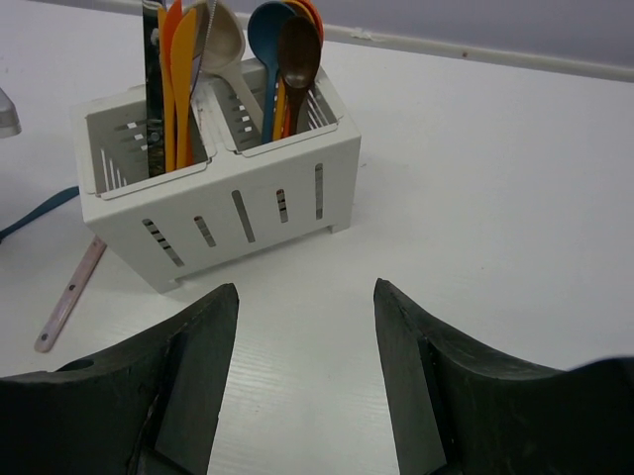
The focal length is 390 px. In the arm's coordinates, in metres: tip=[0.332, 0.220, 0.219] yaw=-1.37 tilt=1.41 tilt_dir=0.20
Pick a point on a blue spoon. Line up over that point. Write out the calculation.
Blue spoon: at (269, 17)
Where the gripper would land: (318, 386)
Gap right in the image ≈ -0.028 m
Gap up in the image ≈ 0.218 m
Image right, in the arm's axes = (cos(yaw), sin(yaw)) = (cos(-1.37), sin(-1.37)) = (0.199, -0.980)
Image up, in the arm's axes = (-sin(yaw), cos(yaw)) = (0.980, 0.199)
Move = gap right × image right + gap up × image up = -0.028 × (0.199, -0.980) + 0.218 × (0.980, 0.199) = (0.208, 0.071) m
Goal = tip + move = (0.332, 0.220) + (0.208, 0.071) = (0.540, 0.291) m
Length of the move = √(0.208² + 0.071²) = 0.220 m
Lined up already (within 0.02 m)? 0.220 ≥ 0.02, so no
